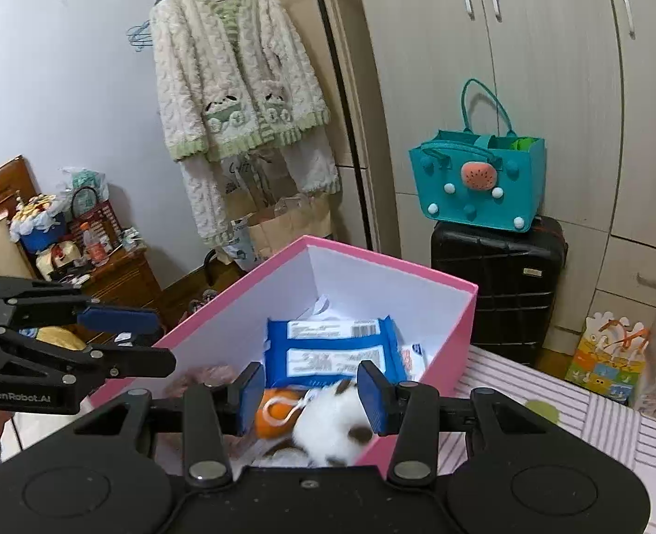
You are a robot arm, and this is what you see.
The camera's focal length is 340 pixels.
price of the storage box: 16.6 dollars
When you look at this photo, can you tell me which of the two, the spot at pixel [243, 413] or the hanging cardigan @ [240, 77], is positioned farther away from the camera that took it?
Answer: the hanging cardigan @ [240, 77]
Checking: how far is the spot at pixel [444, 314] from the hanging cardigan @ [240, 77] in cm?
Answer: around 97.5 centimeters
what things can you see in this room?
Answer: a pink box with a blue packet and plush toys, a teal bag on a black suitcase, hanging clothes, cabinets and a cluttered wooden nightstand.
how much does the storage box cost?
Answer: 16.6 dollars
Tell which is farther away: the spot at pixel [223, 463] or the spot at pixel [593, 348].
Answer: the spot at pixel [593, 348]
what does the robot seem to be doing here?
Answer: picking up or placing items in a box
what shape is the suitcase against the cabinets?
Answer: boxy with rounded corners
